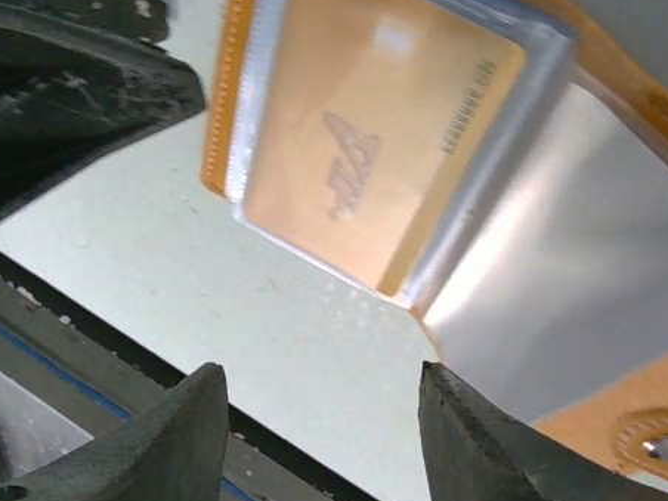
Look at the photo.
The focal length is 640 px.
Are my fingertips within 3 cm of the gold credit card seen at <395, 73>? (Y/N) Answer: N
